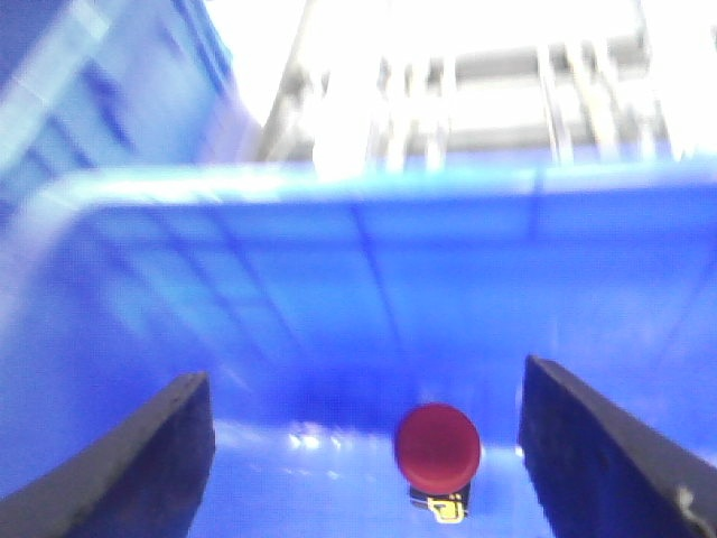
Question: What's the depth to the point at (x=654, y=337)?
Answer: It's roughly 284 mm from the lens.

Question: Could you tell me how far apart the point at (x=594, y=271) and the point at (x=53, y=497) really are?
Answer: It comes to 228 mm.

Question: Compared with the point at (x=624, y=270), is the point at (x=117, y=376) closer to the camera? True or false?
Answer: false

